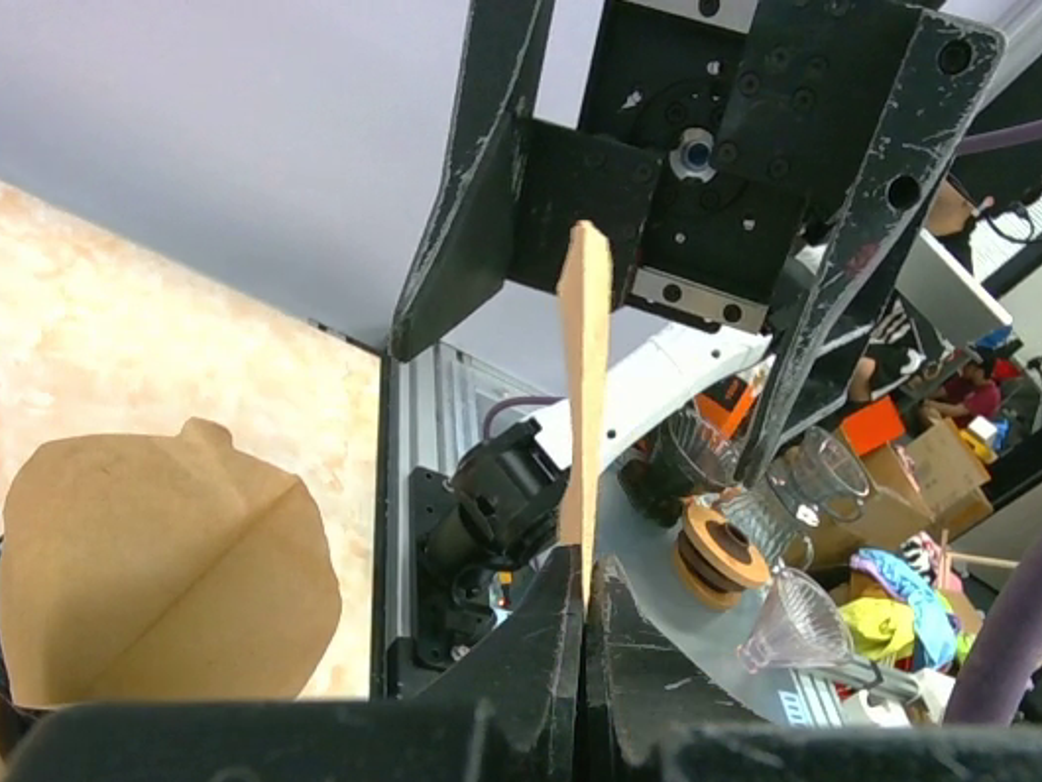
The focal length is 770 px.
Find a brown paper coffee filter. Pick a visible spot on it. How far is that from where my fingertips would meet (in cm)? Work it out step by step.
Where the fingertips would meet: at (583, 571), depth ~ 14.9 cm
Brown paper coffee filter: at (168, 574), depth ~ 26.9 cm
Forward = object depth - fingertip depth = 26.9 - 14.9 = 12.0 cm
Right of the fingertips ~ -14.5 cm
Down from the fingertips ~ 1.7 cm
Distance = sqrt(forward**2 + right**2 + down**2) = sqrt(12.0**2 + (-14.5)**2 + 1.7**2) = 18.9 cm
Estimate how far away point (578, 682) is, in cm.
8.6
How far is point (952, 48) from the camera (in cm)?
18.3
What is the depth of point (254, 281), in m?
0.758
